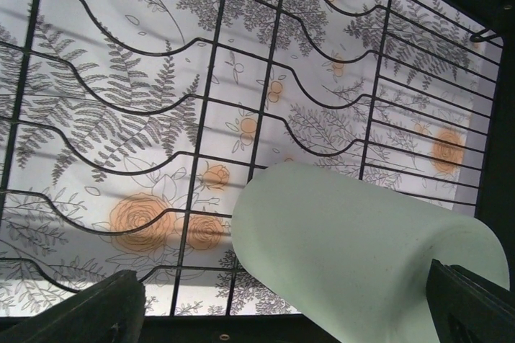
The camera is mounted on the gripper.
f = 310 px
Prompt: To line up sideways with the mint-green tumbler @ column 340, row 241, should the gripper move to the left or to the right?
A. left B. right
Response: B

Prompt: Would the fingertips move past the mint-green tumbler @ column 340, row 241 with the gripper advancing 0.05 metres?
A. Yes B. No
Response: A

